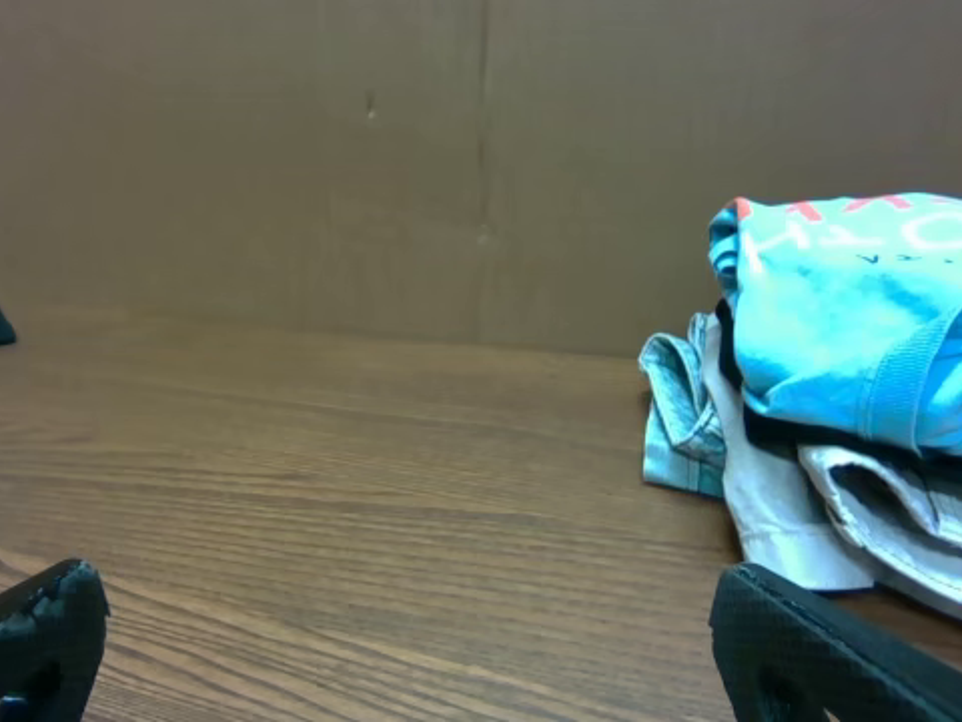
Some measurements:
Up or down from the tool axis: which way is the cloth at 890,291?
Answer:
down
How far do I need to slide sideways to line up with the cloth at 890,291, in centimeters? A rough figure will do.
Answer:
right by 23
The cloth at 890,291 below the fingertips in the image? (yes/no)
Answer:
No.
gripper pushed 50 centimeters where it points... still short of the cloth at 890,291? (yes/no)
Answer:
No.
